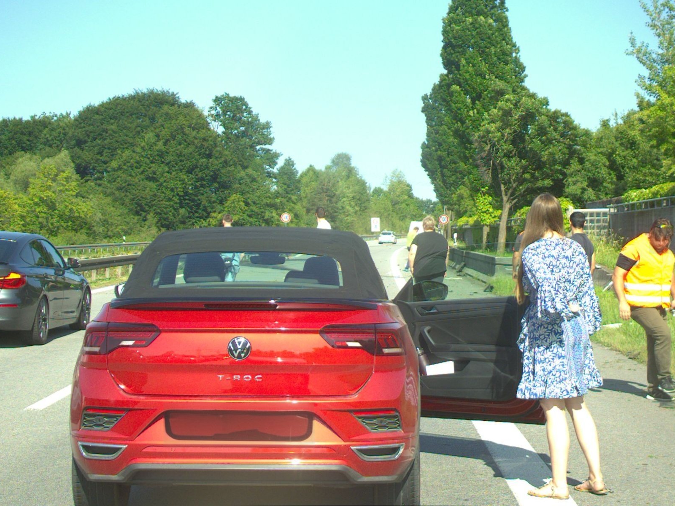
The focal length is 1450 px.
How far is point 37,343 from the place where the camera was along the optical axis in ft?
62.1

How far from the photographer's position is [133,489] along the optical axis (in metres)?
7.05

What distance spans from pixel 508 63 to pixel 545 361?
56669mm

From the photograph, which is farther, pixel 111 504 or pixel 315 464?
pixel 111 504

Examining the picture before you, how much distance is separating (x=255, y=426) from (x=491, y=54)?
5773cm

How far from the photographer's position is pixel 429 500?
7.32 metres

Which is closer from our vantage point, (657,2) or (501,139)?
(657,2)

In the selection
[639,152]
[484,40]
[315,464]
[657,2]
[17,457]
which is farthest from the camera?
[484,40]

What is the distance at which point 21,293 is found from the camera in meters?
17.9

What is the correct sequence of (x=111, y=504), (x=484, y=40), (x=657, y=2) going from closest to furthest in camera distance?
(x=111, y=504) < (x=657, y=2) < (x=484, y=40)

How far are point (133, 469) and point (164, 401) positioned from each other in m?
0.34

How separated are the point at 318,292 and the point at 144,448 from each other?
116cm

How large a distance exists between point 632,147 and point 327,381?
46.1m

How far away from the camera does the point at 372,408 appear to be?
680cm

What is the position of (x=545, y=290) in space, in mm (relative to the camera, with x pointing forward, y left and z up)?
(7919, -1138, -205)

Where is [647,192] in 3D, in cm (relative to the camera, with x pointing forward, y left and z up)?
(4108, -881, 170)

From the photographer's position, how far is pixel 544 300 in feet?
26.5

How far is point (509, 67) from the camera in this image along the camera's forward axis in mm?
63760

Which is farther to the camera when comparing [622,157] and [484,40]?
[484,40]

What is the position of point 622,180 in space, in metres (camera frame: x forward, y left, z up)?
(52.01, -10.27, 2.60)

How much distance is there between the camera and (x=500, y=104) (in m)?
63.4

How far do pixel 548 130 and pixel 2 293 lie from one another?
1458 inches

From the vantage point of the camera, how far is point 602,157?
51.5 m
